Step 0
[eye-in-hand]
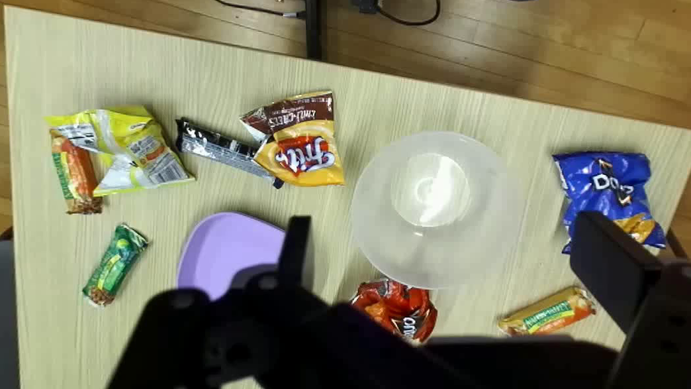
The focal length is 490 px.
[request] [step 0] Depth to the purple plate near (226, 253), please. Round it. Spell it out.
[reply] twenty-eight inches
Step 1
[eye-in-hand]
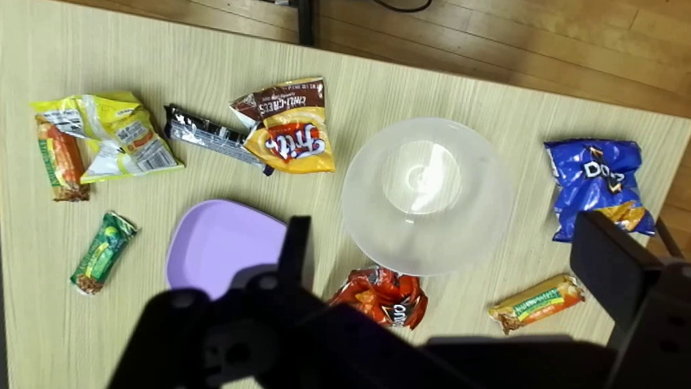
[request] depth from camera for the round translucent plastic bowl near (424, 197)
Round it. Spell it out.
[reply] twenty-six inches
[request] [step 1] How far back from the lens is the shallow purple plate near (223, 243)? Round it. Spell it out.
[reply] twenty-eight inches
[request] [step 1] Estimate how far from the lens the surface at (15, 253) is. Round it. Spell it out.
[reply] twenty-nine inches
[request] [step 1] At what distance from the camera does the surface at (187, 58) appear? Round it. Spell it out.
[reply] twenty-four inches
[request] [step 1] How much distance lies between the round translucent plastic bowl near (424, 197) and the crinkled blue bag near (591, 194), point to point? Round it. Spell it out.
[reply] eight inches
